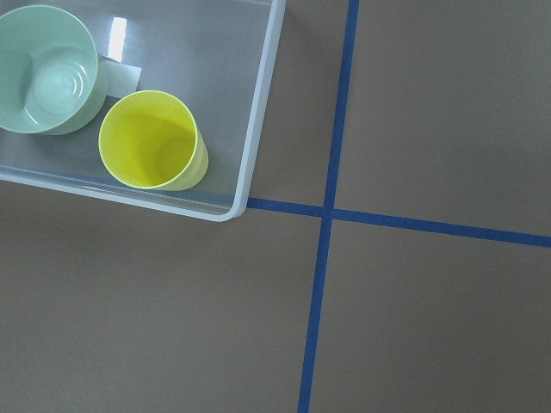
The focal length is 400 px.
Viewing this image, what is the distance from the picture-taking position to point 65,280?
383 mm

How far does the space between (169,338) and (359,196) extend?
8.75 inches

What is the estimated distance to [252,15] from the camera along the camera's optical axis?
15.74 inches

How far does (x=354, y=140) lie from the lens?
0.383m

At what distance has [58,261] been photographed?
38.5cm

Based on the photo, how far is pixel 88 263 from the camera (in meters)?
0.384

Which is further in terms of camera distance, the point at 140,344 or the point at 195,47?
the point at 195,47

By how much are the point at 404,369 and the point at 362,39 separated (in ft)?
1.032

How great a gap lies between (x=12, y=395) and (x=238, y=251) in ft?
0.831

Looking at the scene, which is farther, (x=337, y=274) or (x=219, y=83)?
(x=219, y=83)

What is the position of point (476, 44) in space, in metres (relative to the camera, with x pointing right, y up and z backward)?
(0.194, 0.159, -0.386)

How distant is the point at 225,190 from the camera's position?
0.386 metres

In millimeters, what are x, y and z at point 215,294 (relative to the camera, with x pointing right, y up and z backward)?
(-57, -81, -375)

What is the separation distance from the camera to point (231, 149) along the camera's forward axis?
0.389 meters

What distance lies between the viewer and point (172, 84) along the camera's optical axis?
1.307 ft

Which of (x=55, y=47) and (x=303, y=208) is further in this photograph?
(x=55, y=47)

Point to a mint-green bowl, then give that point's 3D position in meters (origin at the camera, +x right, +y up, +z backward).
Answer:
[47, 74], at (-0.232, 0.137, -0.406)

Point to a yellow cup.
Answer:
[153,141]

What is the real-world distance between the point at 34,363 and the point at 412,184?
0.395m
